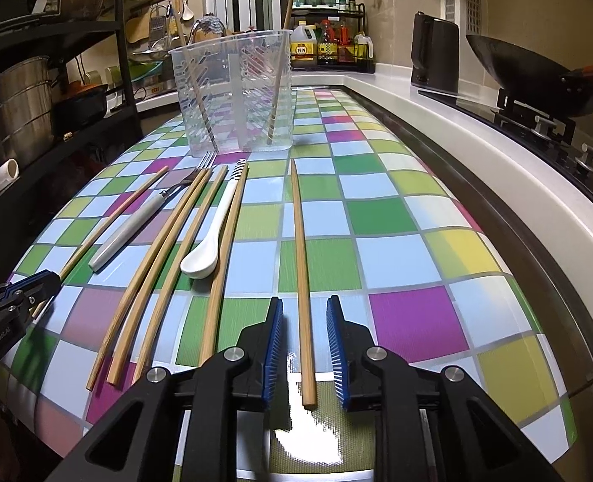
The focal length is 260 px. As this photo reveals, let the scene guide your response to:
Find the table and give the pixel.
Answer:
(408, 220)

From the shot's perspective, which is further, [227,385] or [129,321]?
[129,321]

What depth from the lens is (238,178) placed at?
0.804ft

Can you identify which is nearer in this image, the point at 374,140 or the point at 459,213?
the point at 459,213

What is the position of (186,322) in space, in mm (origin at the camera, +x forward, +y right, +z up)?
(129, -61, -45)

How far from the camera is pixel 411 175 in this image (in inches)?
9.32

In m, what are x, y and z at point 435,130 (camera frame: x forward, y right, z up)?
(0.280, 0.181, 0.146)

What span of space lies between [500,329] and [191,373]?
0.151 metres

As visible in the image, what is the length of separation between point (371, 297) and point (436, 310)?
0.038 m

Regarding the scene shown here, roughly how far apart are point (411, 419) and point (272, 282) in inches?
4.40

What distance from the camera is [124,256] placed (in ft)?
0.569

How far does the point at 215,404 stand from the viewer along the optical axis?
0.056m

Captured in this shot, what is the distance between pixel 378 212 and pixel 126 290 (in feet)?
0.627

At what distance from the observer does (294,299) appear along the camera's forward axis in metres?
0.140

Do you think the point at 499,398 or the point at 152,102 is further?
the point at 152,102

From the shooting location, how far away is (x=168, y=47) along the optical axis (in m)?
0.995

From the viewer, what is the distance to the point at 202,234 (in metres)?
0.188

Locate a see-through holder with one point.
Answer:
(236, 99)

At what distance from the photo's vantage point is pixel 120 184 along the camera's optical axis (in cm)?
28.2

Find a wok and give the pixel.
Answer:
[535,78]
